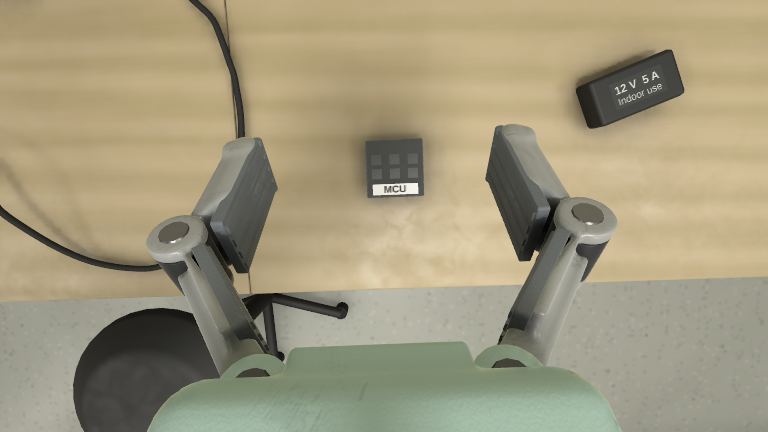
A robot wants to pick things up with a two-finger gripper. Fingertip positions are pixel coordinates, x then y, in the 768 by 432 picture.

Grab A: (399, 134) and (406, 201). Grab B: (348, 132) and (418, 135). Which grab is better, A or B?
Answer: A

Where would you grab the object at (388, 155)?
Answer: [[359, 169], [430, 167]]

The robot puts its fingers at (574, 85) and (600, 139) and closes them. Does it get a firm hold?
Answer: No

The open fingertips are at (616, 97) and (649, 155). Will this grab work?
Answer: No

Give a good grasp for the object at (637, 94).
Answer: [[612, 62], [631, 122]]

